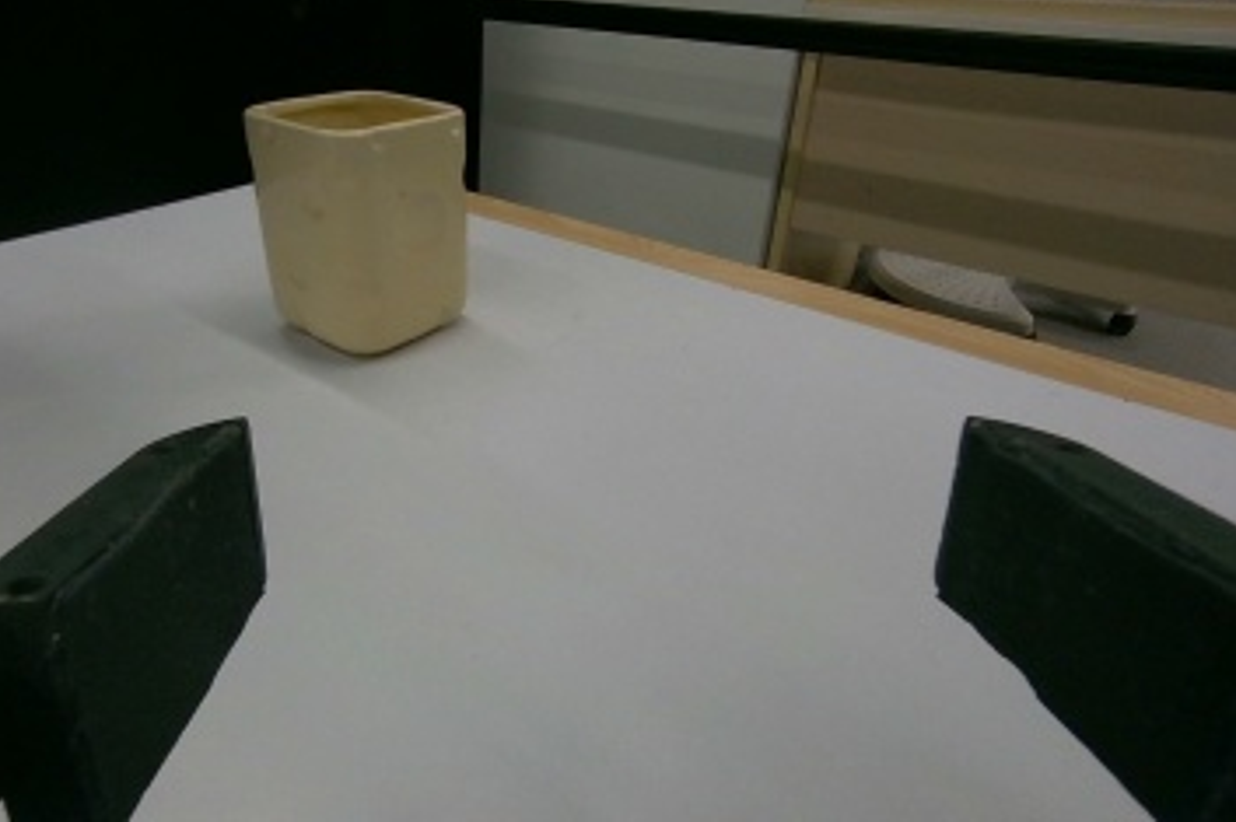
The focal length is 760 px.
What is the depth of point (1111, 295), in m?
1.235
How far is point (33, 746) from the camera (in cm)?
5.9
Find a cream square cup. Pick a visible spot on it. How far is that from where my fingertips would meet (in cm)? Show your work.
Where the fingertips would meet: at (593, 459), depth: about 11.2 cm
Cream square cup: at (358, 152), depth: about 31.7 cm
Forward = object depth - fingertip depth = 31.7 - 11.2 = 20.5 cm
Right of the fingertips: about -8.2 cm
Down from the fingertips: about -11.4 cm
Straight-line distance = sqrt(forward^2 + right^2 + down^2) = sqrt(20.5^2 + (-8.2)^2 + (-11.4)^2) = 24.8 cm
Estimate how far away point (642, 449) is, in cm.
31.3
